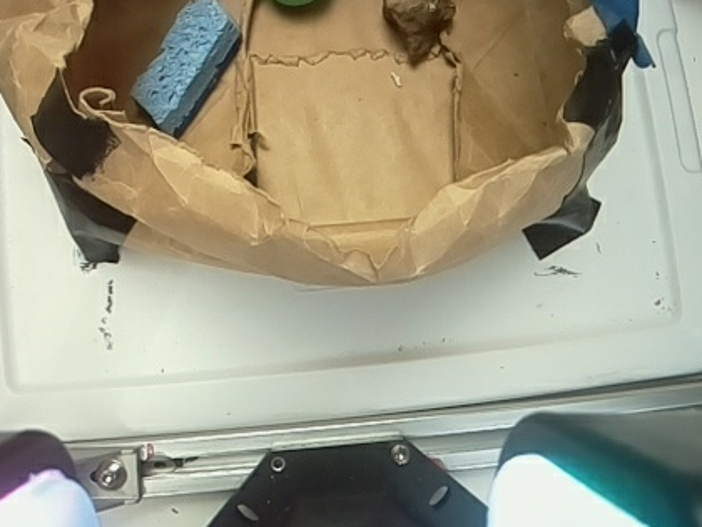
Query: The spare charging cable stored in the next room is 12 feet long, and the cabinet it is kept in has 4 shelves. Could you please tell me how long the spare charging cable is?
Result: The spare charging cable is 12 feet long.
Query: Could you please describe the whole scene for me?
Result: An open brown paper bag, with its rim rolled down and black tape on its sides, sits on a pale plastic surface. Inside it are a blue sponge, a crumpled brown item and part of something green. A metal rail and dark gripper parts are visible along the bottom of the view.
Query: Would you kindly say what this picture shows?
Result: The picture shows a taped brown paper container holding a few items, seen from above by a camera mounted near a gripper.
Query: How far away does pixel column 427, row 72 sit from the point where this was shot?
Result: Approx. 0.297 meters.
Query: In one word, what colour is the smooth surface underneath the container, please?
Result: White
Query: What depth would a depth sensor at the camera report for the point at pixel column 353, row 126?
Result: Approx. 0.290 meters.
